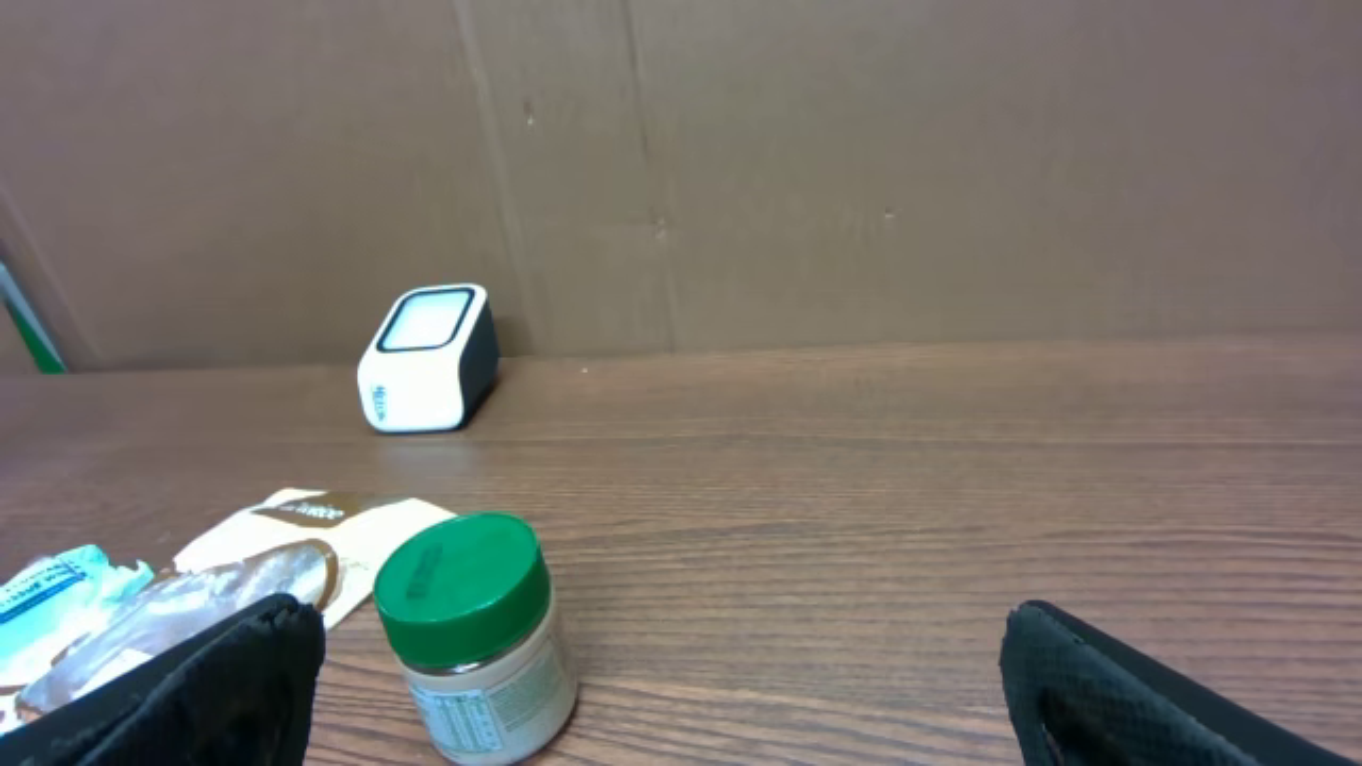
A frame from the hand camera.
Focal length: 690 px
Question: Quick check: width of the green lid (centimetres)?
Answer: 6.2

